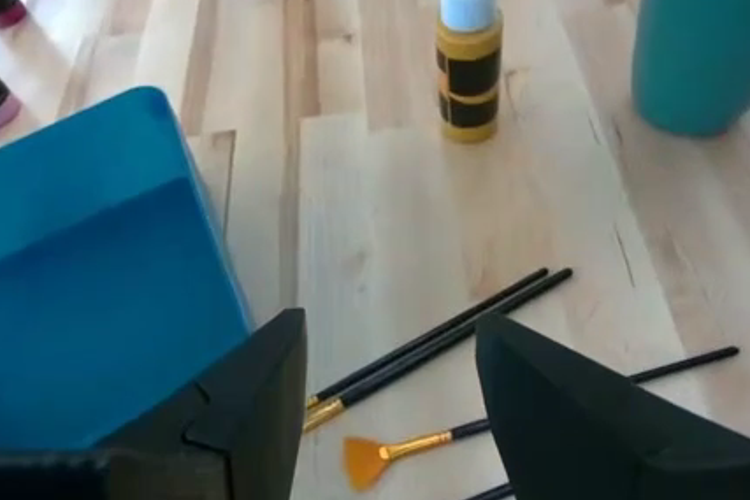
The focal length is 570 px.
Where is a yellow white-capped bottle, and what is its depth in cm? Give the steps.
Location: (469, 21)
Edge pixels: (438, 50), (499, 50)
Size in pixels = 499 - 438 = 61 px
Real size ≈ 3.0 cm
Distance = focal length × real size / size in pixels = 570 × 3.0 / 61 = 28.0 cm
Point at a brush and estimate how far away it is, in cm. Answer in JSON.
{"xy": [367, 457], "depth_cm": 25.1}
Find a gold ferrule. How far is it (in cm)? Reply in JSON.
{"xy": [329, 407], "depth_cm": 26.5}
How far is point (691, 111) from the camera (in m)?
0.294
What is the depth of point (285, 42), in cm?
41.7
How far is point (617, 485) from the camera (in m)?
0.062
